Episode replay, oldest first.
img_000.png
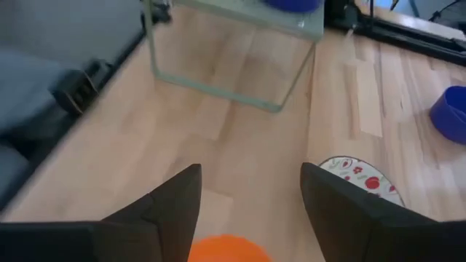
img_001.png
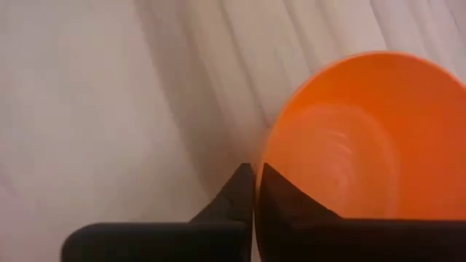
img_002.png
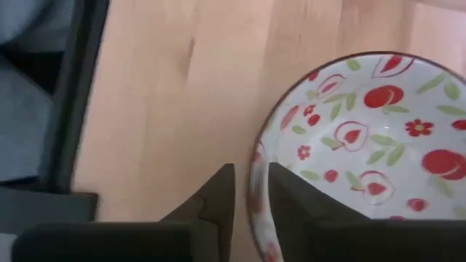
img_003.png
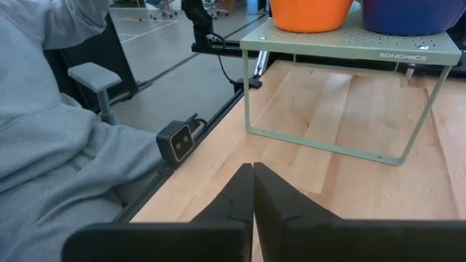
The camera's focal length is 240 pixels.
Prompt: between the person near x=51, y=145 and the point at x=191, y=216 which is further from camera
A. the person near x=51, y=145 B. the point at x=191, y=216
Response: A. the person near x=51, y=145

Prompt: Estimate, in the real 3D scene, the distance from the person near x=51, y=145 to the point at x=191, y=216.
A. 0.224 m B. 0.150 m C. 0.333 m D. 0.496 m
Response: D. 0.496 m

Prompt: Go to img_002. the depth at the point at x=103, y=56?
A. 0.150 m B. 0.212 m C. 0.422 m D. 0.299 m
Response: A. 0.150 m

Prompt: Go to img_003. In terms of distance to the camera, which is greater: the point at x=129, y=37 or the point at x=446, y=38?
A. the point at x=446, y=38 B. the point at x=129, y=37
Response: B. the point at x=129, y=37

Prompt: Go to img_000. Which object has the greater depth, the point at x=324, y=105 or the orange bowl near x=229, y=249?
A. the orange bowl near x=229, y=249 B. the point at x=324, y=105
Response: B. the point at x=324, y=105

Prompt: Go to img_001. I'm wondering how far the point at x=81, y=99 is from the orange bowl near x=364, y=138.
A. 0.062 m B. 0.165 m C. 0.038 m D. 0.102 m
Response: B. 0.165 m

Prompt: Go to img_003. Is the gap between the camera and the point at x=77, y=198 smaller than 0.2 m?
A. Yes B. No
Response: B. No

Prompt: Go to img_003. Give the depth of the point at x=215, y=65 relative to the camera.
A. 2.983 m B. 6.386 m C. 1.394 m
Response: A. 2.983 m

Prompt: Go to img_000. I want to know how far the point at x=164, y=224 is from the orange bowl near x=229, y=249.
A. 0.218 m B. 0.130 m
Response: A. 0.218 m

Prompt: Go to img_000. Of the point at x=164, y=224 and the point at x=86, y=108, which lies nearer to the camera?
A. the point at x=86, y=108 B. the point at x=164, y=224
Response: B. the point at x=164, y=224

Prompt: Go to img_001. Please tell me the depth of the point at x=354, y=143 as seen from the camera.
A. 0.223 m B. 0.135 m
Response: B. 0.135 m

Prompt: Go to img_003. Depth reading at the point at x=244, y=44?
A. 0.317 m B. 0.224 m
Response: A. 0.317 m

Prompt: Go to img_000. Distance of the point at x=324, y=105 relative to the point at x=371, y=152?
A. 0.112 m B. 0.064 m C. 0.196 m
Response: A. 0.112 m

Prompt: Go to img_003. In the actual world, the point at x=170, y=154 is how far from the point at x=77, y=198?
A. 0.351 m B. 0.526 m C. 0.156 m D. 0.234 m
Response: A. 0.351 m

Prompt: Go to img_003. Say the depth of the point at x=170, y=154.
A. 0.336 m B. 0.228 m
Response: A. 0.336 m

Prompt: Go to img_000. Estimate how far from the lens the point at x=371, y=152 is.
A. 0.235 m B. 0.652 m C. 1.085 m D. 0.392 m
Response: D. 0.392 m

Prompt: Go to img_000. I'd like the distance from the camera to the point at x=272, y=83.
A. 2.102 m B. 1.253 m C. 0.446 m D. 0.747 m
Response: C. 0.446 m

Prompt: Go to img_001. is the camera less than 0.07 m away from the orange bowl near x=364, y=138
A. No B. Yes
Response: A. No

